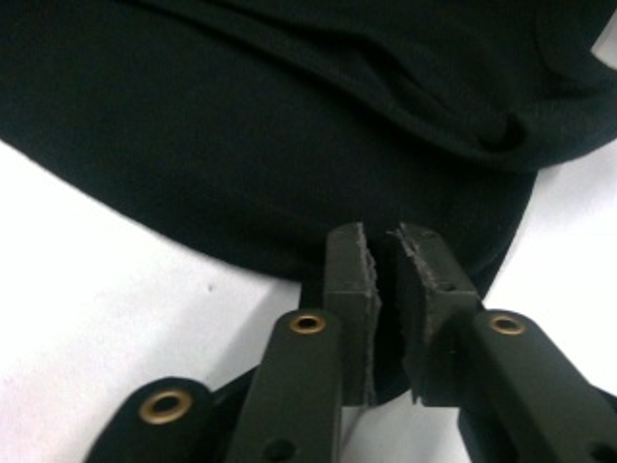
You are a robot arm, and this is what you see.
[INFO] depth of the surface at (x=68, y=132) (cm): 14
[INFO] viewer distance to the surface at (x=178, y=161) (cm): 13
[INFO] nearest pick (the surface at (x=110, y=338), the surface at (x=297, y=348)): surface at (x=297, y=348)
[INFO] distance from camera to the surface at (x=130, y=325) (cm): 11
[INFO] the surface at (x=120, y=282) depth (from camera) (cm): 12
